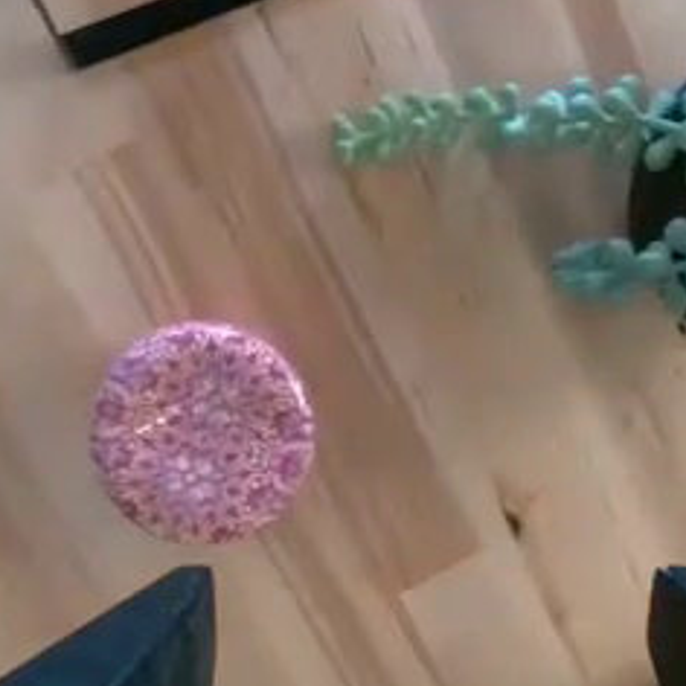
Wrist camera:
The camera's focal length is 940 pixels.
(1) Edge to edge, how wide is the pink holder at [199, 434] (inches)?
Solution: 2.4 in
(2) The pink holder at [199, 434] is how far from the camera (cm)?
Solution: 26.0 cm
